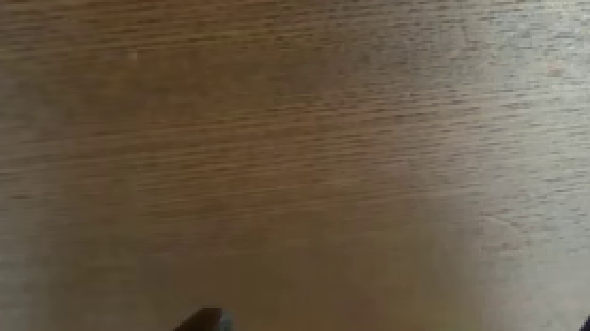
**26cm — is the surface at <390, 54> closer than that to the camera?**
Yes

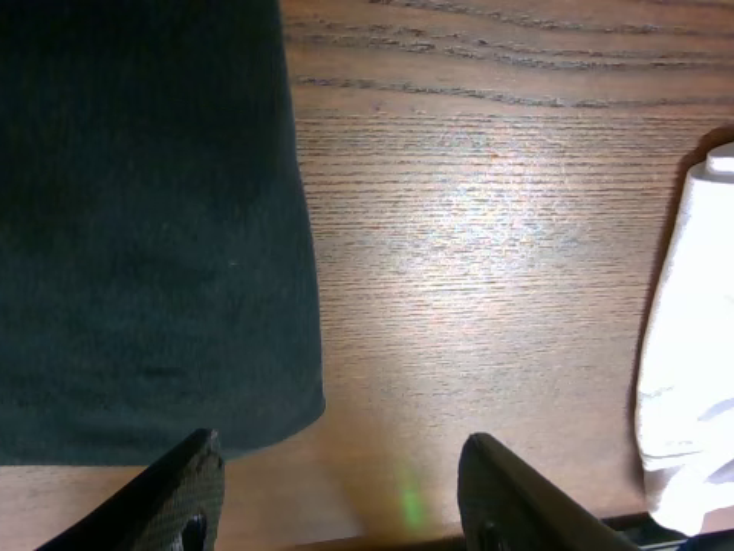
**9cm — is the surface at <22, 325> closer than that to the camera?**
No

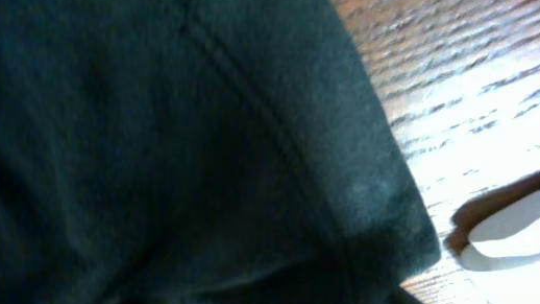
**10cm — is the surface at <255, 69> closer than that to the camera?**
Yes

